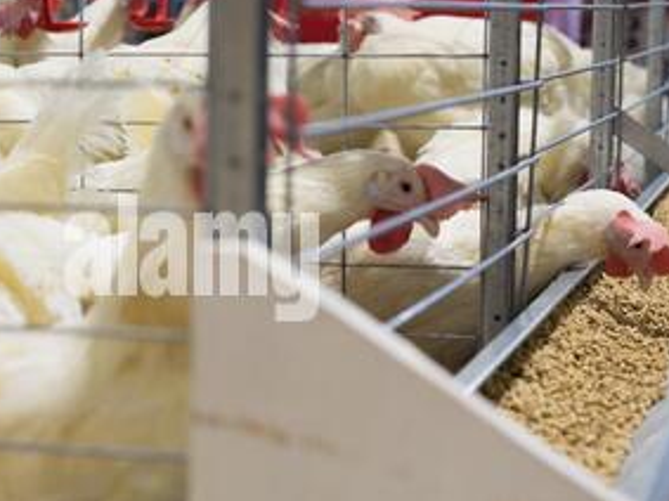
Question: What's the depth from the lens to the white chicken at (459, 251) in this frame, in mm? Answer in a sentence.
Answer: The range from the camera to the white chicken at (459, 251) is 1695 mm.

